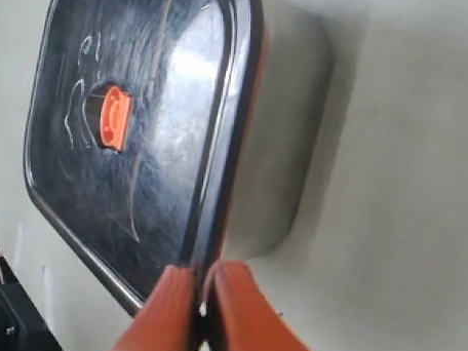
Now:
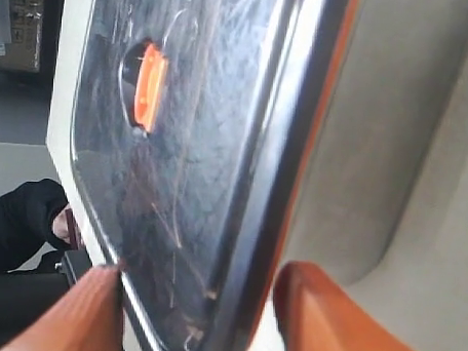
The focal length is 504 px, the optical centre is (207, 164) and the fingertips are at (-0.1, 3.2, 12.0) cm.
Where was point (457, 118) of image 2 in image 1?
[327, 130]
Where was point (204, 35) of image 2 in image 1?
[163, 80]
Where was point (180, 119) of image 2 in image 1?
[149, 137]
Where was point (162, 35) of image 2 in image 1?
[126, 80]
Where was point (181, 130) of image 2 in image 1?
[150, 145]
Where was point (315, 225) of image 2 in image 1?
[244, 206]
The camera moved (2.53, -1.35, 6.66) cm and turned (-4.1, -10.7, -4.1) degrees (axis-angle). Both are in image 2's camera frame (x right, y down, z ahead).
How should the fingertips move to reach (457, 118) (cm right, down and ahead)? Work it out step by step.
Same point in image 1: (327, 130)
Lens distortion: small, but the point shifts too little to triangulate reliably
Depth by eye ~ 15.3 cm
Right of the camera = (x - centre x) * depth / focal length = (457 - 207) * 15.3 / 504 = 7.6 cm
Down from the camera = (y - centre y) * depth / focal length = (118 - 164) * 15.3 / 504 = -1.4 cm
Offset = (right, down, depth) - fingertips = (7.6, -1.4, 15.3) - (-0.1, 3.2, 12.0) = (7.7, -4.6, 3.3) cm
If I closed now, would that point be between the fingertips? no
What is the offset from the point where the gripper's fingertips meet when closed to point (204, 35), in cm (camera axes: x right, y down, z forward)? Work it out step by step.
Same point in image 1: (163, 80)
Lens distortion: small
With the camera's turn undone = (163, 80) rotated by (4.1, 10.7, 4.1) degrees = (265, 43)
Disparity in x = 265 - 204 = 61 px
Pixels from centre = 265 - 207 = 58 px
Depth = (focal length * move right - pixels from centre * move ahead) / disparity = (504 * 2.53 - 58 * 6.66) / 61 = (1275.12 - 386.28) / 61 = 888.84 / 61 = 14.6 cm
Right of the camera = (x - centre x) * depth / focal length = (204 - 207) * 14.6 / 504 = -0.1 cm
Down from the camera = (y - centre y) * depth / focal length = (35 - 164) * 14.6 / 504 = -3.7 cm
Offset = (right, down, depth) - fingertips = (-0.1, -3.7, 14.6) - (-0.1, 3.2, 12.0) = (0.0, -6.9, 2.6) cm
If I closed now, would that point be between the fingertips? no
